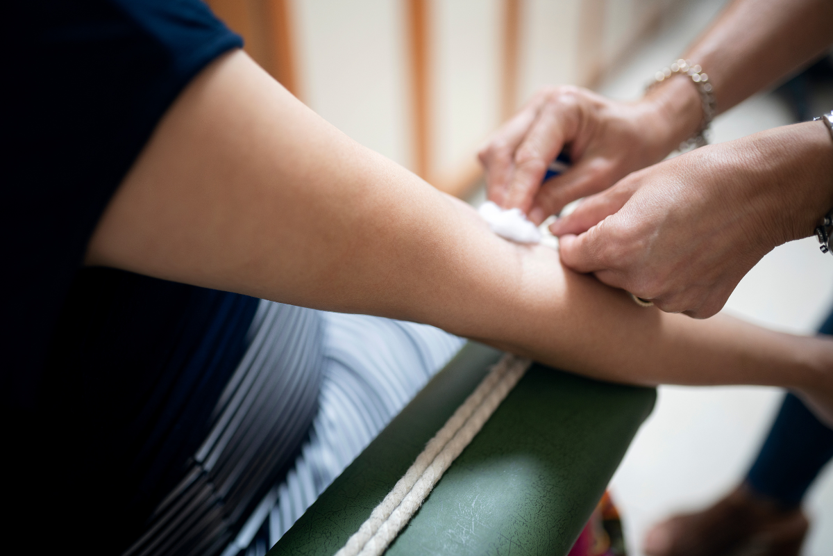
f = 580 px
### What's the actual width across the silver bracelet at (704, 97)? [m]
0.064 meters.

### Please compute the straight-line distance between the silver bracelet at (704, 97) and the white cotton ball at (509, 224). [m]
0.204 meters.

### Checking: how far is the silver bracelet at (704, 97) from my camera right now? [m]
0.421 meters.

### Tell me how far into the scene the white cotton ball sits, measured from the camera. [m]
0.331 meters.

